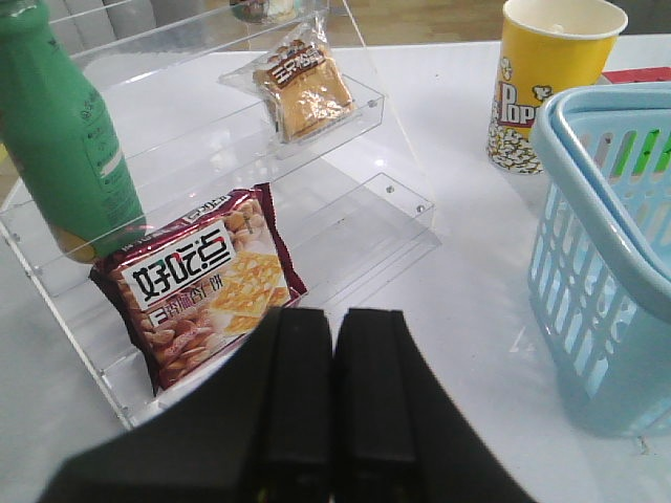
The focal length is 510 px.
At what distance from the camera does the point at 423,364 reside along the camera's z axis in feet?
0.31

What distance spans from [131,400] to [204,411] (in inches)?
15.04

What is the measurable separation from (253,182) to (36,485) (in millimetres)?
273

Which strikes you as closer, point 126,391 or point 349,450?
point 349,450

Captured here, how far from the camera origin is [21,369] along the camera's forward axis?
0.44 meters

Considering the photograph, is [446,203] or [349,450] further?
[446,203]

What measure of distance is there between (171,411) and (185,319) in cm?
33.1

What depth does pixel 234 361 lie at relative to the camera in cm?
9.0

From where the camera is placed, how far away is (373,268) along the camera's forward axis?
518 mm

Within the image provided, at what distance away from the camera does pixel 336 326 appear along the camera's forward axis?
1.539ft

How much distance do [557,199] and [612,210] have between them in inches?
3.65

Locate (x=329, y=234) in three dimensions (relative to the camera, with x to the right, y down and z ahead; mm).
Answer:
(-7, 6, 555)

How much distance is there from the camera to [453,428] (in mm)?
77

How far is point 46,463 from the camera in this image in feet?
1.25

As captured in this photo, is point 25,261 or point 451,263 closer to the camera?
point 25,261

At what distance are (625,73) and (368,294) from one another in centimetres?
41.4

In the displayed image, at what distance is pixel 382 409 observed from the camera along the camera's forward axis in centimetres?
8.0

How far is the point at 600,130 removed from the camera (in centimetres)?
40.9

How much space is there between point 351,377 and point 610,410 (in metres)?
0.35

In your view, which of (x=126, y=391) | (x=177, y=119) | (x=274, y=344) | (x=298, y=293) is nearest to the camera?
(x=274, y=344)

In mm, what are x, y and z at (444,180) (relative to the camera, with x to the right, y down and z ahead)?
(129, -57, 618)

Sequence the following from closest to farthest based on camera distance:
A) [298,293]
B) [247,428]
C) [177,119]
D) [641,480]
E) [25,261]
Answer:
[247,428] < [25,261] < [641,480] < [298,293] < [177,119]

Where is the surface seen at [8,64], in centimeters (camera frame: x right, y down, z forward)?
(-18.4, -9.2, 29.1)
